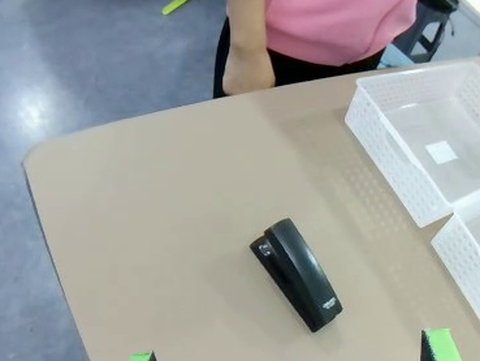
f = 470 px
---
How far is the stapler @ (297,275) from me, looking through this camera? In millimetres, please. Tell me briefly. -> Around 458 mm.
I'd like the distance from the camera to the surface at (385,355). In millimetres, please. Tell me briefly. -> Close to 476 mm.
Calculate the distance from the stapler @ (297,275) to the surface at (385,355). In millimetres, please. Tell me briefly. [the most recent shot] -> Looks like 142 mm.
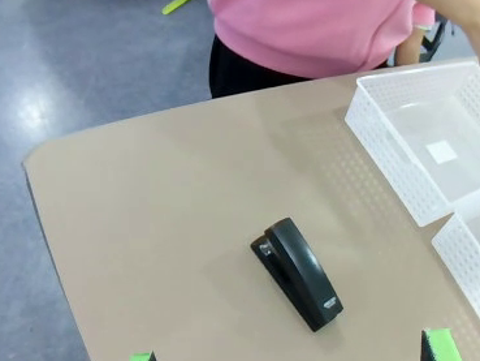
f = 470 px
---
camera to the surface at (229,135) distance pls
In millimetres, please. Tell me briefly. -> 601 mm, roughly.
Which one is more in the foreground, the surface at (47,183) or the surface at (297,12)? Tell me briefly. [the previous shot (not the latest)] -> The surface at (47,183).
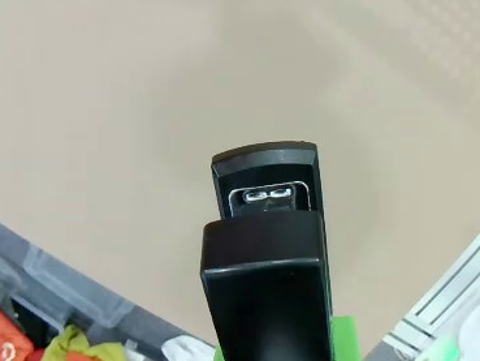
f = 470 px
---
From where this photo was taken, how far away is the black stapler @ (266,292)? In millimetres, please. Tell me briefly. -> Roughly 100 mm.
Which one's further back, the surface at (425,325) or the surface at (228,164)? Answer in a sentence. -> That would be the surface at (425,325).
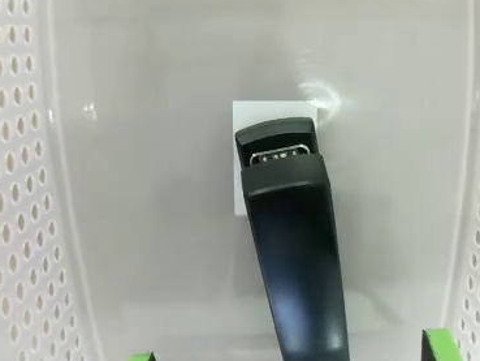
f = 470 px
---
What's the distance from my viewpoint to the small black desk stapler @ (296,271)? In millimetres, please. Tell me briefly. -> 158 mm.
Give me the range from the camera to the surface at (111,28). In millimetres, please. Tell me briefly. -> Approximately 183 mm.
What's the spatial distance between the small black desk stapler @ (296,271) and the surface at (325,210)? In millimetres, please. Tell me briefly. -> ~25 mm
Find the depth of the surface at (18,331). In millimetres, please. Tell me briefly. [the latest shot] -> Estimated at 164 mm.
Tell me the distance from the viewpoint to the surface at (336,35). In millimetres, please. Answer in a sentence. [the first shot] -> I'd say 781 mm.
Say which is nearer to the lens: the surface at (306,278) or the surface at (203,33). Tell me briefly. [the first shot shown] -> The surface at (306,278), I think.
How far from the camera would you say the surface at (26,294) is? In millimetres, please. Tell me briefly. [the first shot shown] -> Looks like 1281 mm.
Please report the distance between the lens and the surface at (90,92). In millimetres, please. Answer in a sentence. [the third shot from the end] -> That's 1797 mm.
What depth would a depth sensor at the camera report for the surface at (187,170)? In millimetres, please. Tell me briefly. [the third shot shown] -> Roughly 411 mm from the viewpoint.
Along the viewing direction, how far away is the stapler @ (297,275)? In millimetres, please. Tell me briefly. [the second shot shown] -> 459 mm.
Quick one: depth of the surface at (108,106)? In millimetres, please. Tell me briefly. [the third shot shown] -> About 395 mm from the camera.
